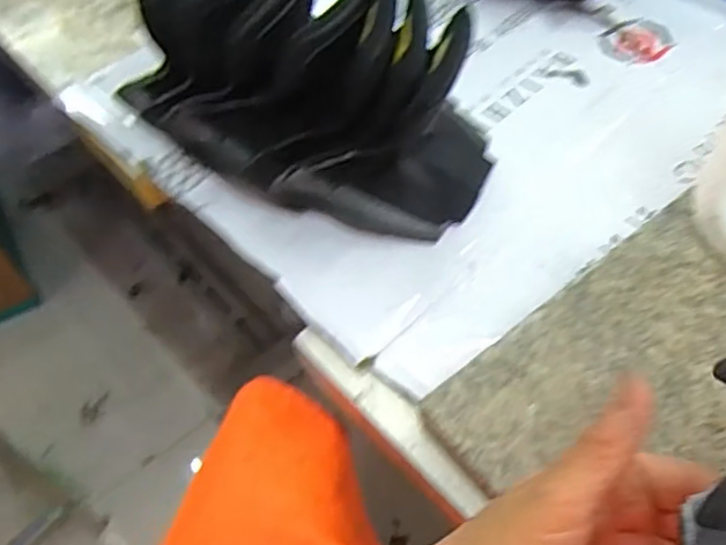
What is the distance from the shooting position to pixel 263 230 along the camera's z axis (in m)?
0.500

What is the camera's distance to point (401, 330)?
45.4cm

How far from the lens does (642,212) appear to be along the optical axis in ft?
1.591

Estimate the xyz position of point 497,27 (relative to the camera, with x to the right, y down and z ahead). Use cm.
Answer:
(13.4, -23.9, 63.5)

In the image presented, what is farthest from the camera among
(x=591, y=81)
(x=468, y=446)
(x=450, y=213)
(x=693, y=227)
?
(x=591, y=81)

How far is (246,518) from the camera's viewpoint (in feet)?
1.298

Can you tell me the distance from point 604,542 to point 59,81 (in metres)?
0.583

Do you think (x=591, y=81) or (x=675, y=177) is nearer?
(x=675, y=177)

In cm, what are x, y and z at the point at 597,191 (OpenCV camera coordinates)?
(18.8, -6.5, 50.5)

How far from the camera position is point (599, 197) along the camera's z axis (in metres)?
0.501

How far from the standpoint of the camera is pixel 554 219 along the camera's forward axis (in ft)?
1.619

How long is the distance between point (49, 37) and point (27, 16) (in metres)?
0.051

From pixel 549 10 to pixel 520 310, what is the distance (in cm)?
35.2

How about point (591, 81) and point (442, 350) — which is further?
point (591, 81)

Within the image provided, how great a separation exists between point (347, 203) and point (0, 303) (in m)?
1.023

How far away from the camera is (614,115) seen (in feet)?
1.805

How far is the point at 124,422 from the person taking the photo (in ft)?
3.947

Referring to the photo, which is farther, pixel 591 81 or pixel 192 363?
pixel 192 363

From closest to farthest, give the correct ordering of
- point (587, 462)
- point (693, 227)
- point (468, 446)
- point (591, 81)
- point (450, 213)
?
point (587, 462) < point (468, 446) < point (693, 227) < point (450, 213) < point (591, 81)

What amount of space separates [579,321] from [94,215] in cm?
130.4

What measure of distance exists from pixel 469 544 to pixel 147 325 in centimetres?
118.2

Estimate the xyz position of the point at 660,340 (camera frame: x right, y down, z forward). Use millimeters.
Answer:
(190, 43, 395)

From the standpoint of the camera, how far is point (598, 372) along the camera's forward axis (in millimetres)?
390
